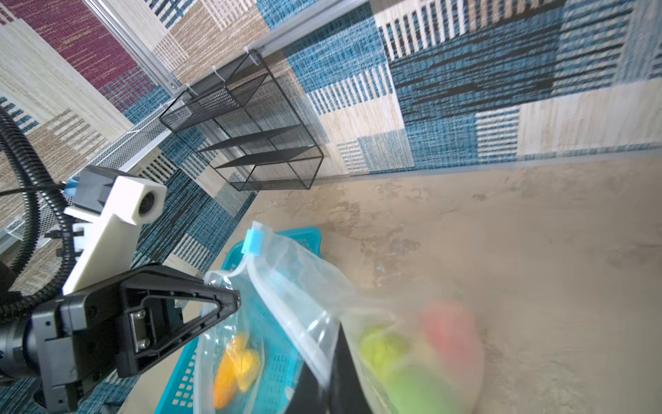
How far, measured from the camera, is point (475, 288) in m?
0.373

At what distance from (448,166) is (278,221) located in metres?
0.499

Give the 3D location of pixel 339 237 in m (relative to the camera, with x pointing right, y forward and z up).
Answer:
(0.029, 0.575, -0.078)

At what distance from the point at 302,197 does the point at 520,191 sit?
543mm

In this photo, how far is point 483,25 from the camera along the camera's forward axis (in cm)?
37.0

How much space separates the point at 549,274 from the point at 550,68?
30.4cm

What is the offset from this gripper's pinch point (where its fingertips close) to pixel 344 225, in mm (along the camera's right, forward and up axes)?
(44, 497, 0)

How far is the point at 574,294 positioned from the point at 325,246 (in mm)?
429

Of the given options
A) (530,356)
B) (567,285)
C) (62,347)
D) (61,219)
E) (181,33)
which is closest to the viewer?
(62,347)

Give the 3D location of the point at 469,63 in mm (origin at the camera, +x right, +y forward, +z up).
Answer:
(251, 412, 232)

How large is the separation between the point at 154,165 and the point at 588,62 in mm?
982

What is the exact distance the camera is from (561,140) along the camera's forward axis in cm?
44.3

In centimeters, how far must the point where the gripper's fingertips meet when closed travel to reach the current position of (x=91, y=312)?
15.8

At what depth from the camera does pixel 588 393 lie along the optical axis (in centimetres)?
26.1

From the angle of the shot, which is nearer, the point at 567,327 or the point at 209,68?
the point at 567,327

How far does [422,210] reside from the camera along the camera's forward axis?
1.672ft

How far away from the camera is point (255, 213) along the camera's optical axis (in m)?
0.829

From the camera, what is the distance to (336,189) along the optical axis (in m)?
0.697

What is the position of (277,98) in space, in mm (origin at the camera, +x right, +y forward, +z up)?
(-133, 628, 264)

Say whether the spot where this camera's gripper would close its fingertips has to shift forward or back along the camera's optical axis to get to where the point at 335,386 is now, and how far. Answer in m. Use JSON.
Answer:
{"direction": "back", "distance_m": 0.031}

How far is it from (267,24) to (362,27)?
203 millimetres

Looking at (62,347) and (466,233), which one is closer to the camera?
(62,347)

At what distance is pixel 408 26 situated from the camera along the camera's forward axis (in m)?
0.405

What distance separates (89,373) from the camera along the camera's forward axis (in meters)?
0.148

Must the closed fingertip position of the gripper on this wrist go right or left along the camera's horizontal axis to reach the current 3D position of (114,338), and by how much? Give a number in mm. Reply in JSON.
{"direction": "left", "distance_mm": 149}

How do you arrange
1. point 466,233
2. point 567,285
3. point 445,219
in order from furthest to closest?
point 445,219 → point 466,233 → point 567,285

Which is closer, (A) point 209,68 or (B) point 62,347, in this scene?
(B) point 62,347
